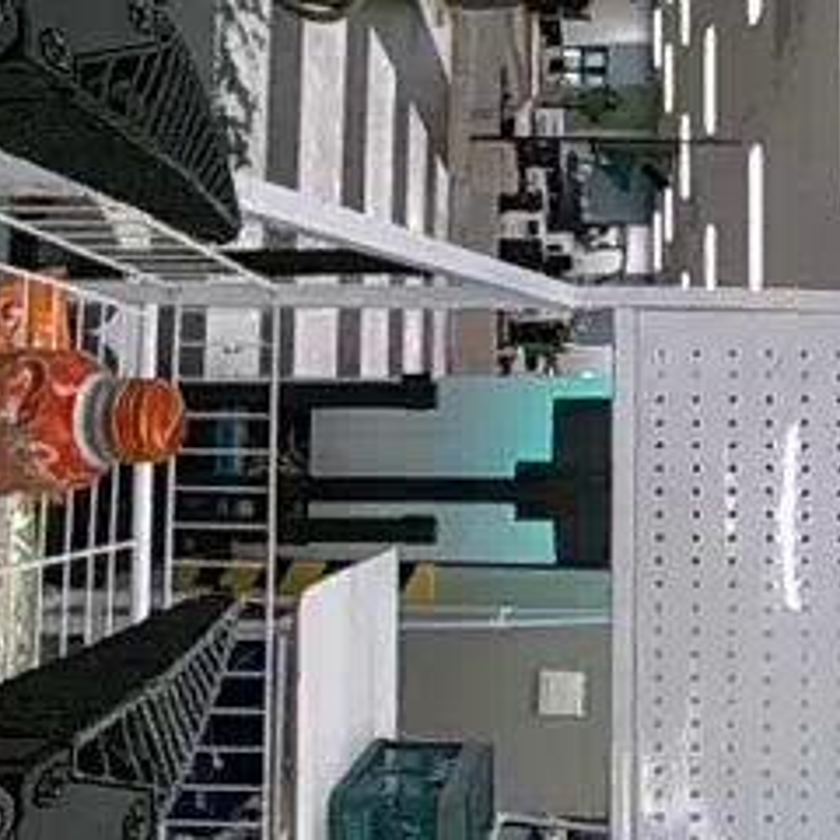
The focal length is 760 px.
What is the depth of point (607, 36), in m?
7.040
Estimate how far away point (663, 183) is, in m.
6.989
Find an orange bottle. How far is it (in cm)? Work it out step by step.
Location: (22, 421)
Endpoints: (42, 351), (42, 491)
Size in pixels = 491 - 351 = 140 px
Physical size ~ 6.0 cm
Depth = focal length * physical size / size in pixels = 760 * 6.0 / 140 = 32.6 cm
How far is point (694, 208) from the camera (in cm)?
690.8
